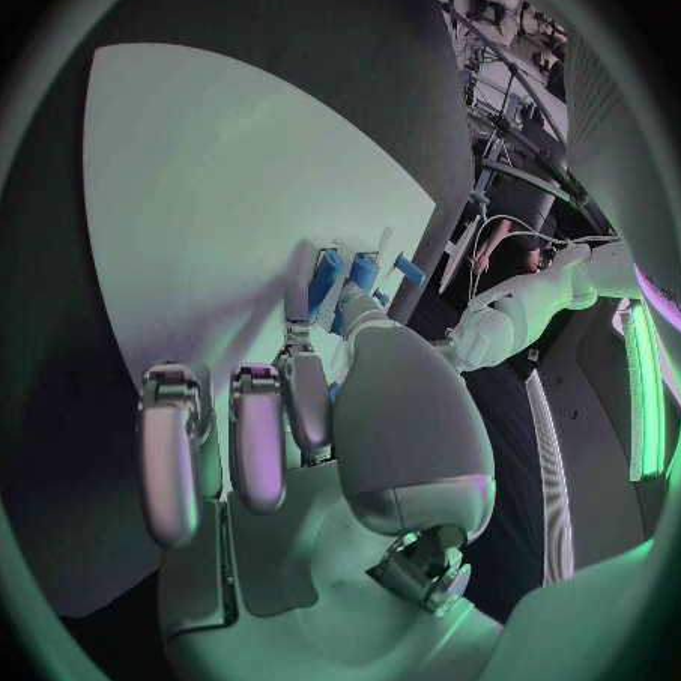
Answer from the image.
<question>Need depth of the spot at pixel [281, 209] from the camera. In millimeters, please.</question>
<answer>Roughly 101 mm.</answer>
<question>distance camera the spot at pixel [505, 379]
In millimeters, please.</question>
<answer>It's 1922 mm away.</answer>
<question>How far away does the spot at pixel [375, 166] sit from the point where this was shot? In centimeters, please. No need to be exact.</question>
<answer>14 cm or so.</answer>
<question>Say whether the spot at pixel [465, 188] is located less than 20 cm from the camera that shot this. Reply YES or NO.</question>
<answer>NO.</answer>
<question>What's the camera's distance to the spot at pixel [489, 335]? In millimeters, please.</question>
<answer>Depth: 326 mm.</answer>
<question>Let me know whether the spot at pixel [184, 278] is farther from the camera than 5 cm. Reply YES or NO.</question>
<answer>YES.</answer>
